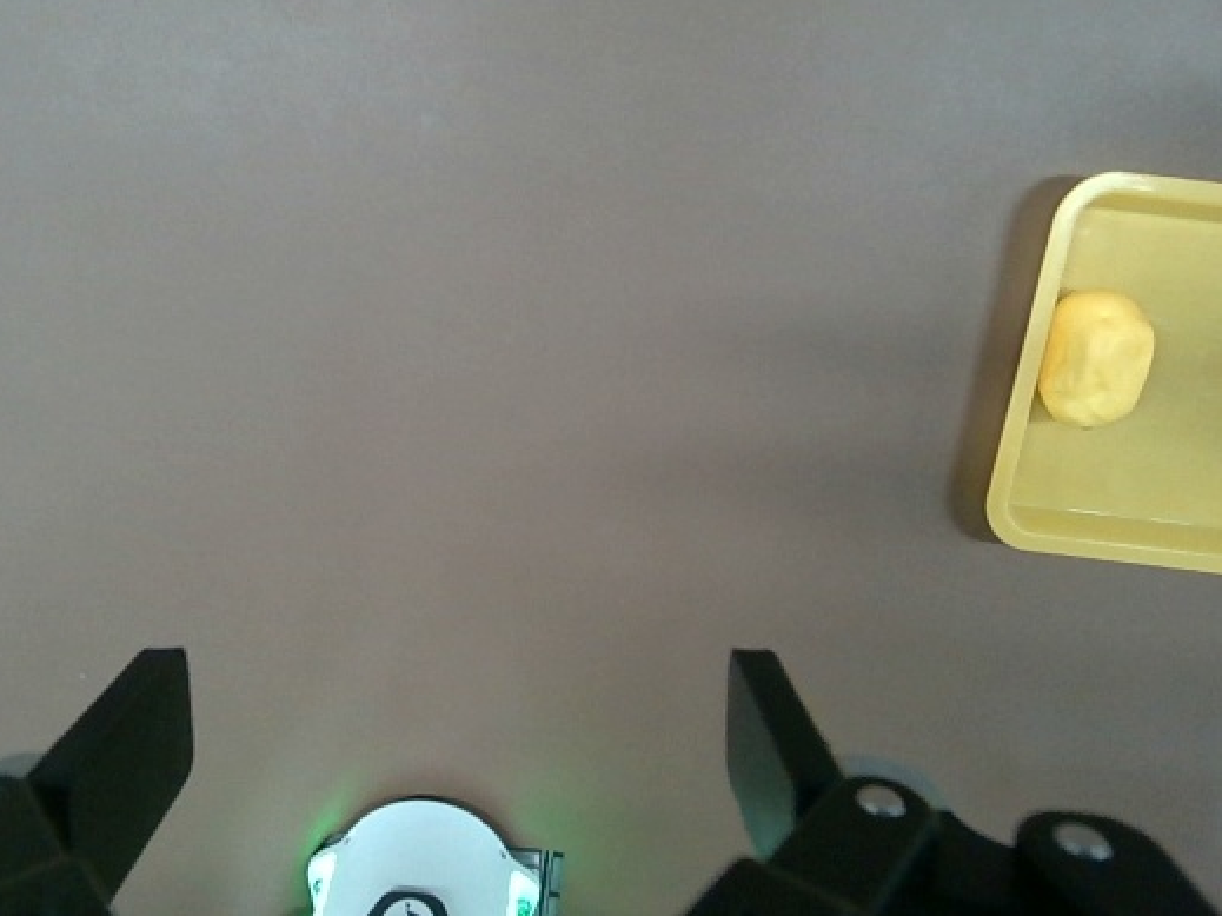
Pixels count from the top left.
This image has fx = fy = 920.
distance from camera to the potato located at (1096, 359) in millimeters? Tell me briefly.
Estimated at 583 millimeters.
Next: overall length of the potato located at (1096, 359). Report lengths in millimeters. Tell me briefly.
About 90 millimeters.
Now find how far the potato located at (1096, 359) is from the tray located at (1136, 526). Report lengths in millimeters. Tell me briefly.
Roughly 146 millimeters.
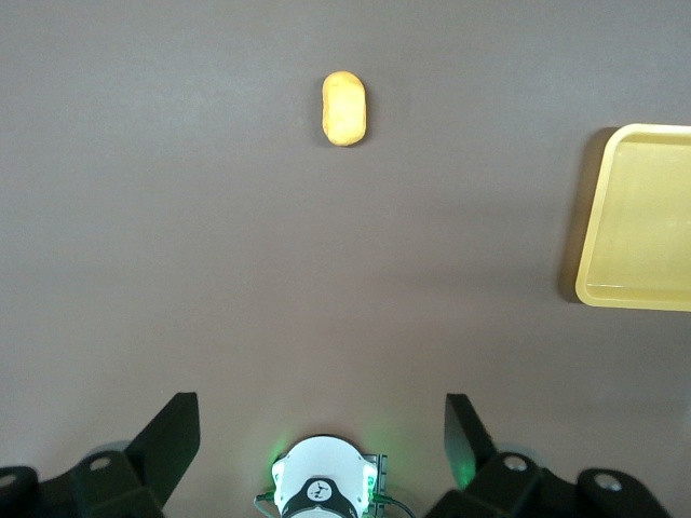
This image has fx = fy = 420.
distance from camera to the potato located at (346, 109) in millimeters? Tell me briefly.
Estimated at 529 millimeters.
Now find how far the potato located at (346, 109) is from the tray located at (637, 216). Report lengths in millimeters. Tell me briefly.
Roughly 441 millimeters.
